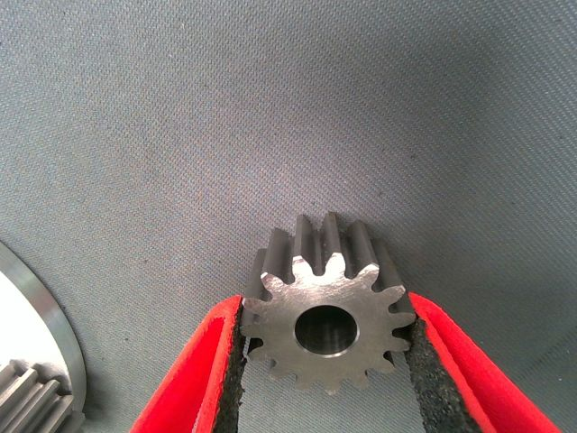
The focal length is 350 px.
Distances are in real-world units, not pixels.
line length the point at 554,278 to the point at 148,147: 121 millimeters.
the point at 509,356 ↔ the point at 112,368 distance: 136 millimeters.
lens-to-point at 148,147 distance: 92 millimeters.
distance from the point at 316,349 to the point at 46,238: 86 millimeters.
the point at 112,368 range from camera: 122 millimeters.
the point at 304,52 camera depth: 81 millimeters.
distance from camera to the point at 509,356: 113 millimeters.
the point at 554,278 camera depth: 101 millimeters.
